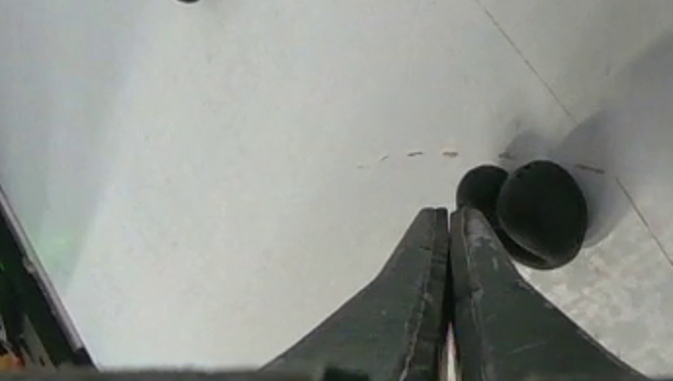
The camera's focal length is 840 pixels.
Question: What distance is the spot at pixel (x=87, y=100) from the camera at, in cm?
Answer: 31.5 cm.

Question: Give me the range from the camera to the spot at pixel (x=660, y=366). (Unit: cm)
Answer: 15.2 cm.

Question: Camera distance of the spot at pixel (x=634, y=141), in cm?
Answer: 13.9 cm.

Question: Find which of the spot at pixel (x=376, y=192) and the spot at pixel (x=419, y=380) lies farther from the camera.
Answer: The spot at pixel (x=376, y=192).

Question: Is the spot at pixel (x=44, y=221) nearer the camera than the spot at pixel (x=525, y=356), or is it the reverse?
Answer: The spot at pixel (x=525, y=356).

